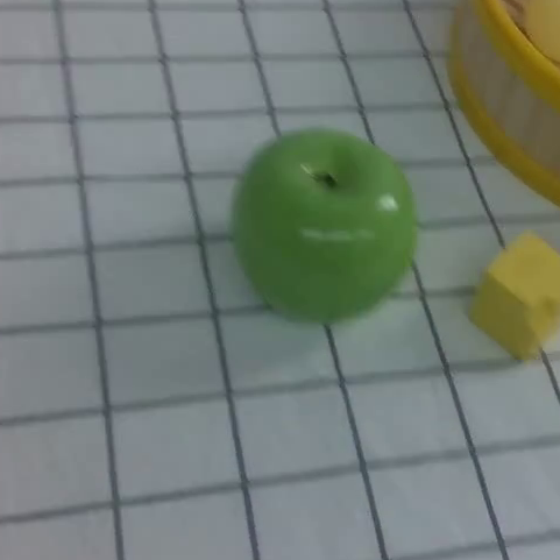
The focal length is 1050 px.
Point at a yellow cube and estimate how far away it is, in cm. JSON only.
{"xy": [529, 290], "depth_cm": 47.0}
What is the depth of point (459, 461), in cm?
45.1
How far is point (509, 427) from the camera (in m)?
0.467
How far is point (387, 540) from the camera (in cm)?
42.1
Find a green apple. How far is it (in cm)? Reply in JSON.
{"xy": [321, 203], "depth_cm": 42.9}
